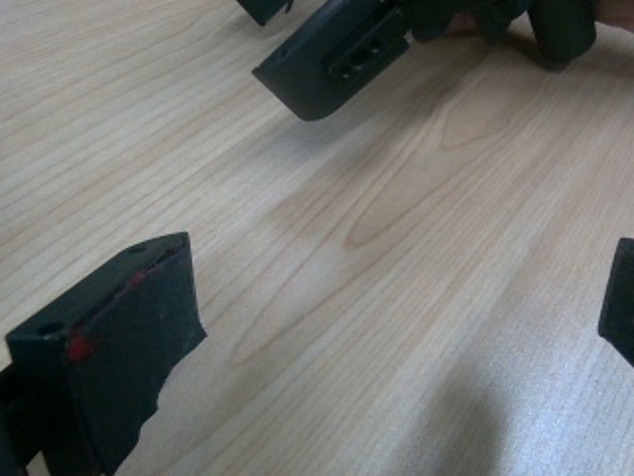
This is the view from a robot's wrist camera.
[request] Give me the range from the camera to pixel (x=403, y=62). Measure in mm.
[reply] about 193 mm
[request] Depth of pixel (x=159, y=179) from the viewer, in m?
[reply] about 0.151 m
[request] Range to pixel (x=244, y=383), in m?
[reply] about 0.113 m
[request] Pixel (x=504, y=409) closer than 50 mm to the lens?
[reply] no
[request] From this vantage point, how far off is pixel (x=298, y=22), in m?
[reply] about 0.207 m
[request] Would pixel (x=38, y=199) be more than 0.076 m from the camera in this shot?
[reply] yes
